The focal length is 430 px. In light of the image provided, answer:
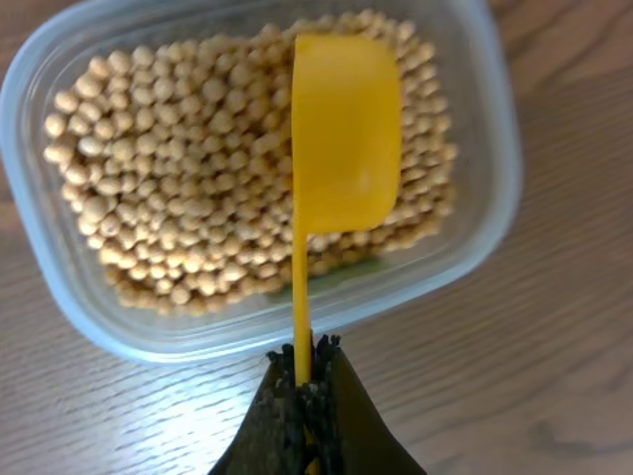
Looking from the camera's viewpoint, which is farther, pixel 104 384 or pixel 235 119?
pixel 104 384

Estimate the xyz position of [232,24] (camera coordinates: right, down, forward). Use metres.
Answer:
(-0.029, -0.073, 0.144)

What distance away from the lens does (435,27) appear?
0.502ft

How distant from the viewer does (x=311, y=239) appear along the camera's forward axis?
0.531 ft

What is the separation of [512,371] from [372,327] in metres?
0.087

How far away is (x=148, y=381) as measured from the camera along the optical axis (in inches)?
8.12

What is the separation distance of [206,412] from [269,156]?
0.137 metres

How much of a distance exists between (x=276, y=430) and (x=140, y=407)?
17.0cm

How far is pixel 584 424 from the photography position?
0.259 meters

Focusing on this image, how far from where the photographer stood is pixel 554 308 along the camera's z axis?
9.69 inches

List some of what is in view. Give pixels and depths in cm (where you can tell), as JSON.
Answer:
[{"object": "yellow scoop", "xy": [343, 132], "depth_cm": 11.2}, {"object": "clear plastic tub", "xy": [479, 226]}]

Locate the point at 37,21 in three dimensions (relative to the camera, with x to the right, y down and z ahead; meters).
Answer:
(-0.122, -0.095, 0.180)

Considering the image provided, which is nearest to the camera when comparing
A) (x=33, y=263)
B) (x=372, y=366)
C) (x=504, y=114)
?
(x=504, y=114)

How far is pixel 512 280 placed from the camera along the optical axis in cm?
23.9

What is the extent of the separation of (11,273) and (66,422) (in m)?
0.076

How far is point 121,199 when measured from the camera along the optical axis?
0.140 meters

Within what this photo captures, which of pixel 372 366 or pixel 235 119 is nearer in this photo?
pixel 235 119

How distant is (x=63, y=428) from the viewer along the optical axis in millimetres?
200
